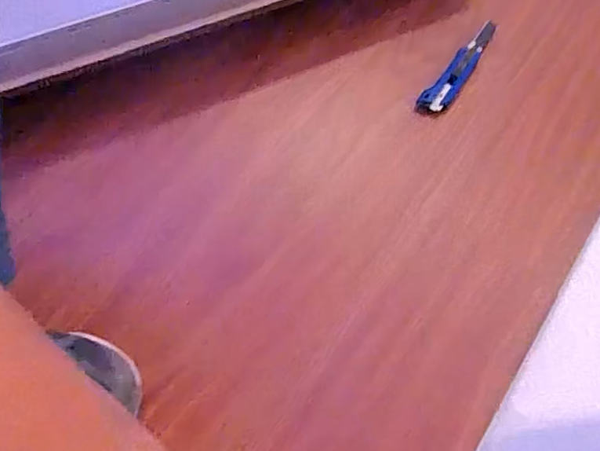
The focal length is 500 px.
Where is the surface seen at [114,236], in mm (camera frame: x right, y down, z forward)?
(-224, 14, 601)

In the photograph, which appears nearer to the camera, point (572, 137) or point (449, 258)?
point (449, 258)

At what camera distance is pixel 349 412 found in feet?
1.696

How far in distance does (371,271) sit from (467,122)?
256 mm

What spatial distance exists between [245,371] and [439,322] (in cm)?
21.8

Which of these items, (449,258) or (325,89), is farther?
(325,89)

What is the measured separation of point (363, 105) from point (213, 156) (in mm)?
214

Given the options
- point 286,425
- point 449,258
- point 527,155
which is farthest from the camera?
point 527,155

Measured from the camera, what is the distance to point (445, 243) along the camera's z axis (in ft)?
1.975

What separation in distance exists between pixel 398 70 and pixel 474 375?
41.4 centimetres

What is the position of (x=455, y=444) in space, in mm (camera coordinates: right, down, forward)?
(153, 216, 494)

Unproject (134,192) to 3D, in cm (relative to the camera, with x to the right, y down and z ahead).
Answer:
(-21.0, -4.1, 63.5)

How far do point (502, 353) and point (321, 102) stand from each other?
0.386m

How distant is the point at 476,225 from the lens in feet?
2.017

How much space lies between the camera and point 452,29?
724 mm

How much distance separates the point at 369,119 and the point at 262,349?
0.332 metres

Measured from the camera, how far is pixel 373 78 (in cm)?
69.2

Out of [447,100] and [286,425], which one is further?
[447,100]

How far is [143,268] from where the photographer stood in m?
0.584

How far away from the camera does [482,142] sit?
665 millimetres

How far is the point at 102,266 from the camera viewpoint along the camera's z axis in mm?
580

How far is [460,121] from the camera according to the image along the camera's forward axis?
0.675m

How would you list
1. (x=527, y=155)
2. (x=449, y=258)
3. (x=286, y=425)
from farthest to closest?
(x=527, y=155), (x=449, y=258), (x=286, y=425)
